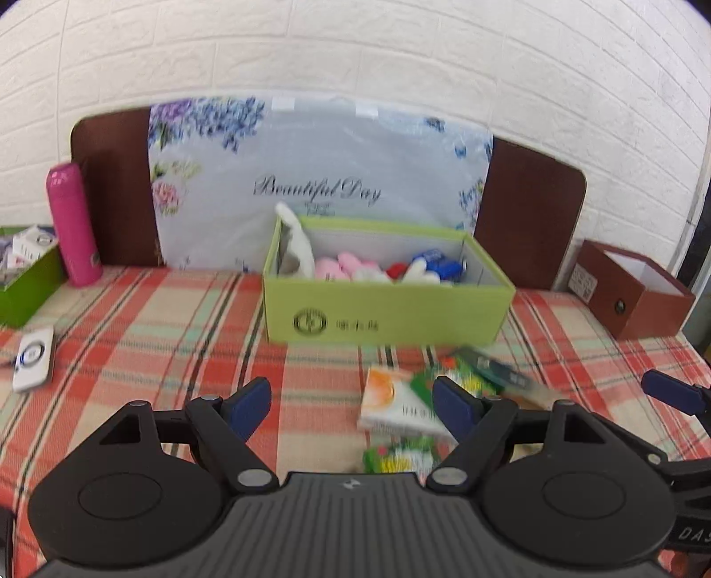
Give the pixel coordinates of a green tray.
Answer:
(27,285)

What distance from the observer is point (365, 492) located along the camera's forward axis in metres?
0.057

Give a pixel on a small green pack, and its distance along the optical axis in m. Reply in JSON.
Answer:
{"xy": [398, 458], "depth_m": 0.244}

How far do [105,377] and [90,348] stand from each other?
0.193 ft

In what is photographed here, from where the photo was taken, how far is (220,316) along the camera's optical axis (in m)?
0.386

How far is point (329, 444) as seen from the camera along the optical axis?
0.270 meters

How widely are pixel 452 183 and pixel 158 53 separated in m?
0.470

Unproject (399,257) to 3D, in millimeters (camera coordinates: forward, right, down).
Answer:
(480, 71, -64)

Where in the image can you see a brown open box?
[636,289]

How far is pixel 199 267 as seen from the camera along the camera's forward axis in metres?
0.482

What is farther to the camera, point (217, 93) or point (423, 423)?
point (217, 93)

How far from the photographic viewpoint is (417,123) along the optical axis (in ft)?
1.274

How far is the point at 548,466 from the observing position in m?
0.057

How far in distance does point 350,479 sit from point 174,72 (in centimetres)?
50.5

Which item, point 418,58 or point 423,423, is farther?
point 418,58

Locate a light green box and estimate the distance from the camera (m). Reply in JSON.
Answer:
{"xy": [387, 314], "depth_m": 0.348}

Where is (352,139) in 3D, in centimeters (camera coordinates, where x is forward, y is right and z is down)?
(39.5, 0.3, -21.0)

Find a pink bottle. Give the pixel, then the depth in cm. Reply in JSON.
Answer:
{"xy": [73, 225], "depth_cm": 35.2}

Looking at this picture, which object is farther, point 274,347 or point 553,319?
point 553,319

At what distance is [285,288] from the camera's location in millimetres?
318

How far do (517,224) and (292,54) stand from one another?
16.71 inches

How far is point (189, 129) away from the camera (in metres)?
0.359
